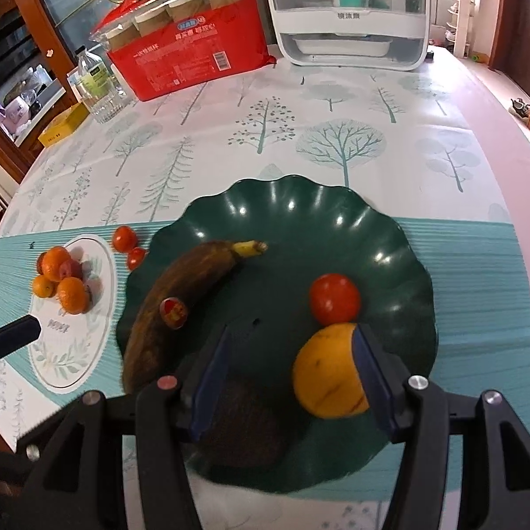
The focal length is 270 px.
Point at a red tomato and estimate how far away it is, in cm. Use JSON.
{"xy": [335, 299], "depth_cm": 16.8}
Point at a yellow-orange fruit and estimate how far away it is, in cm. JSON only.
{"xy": [326, 375], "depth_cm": 12.7}
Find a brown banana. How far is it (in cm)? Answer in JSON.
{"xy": [150, 323], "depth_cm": 16.8}
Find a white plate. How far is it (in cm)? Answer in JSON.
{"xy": [105, 291], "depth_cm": 23.7}
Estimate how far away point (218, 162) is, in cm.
29.1
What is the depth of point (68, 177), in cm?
37.0
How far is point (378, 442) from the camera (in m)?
0.129
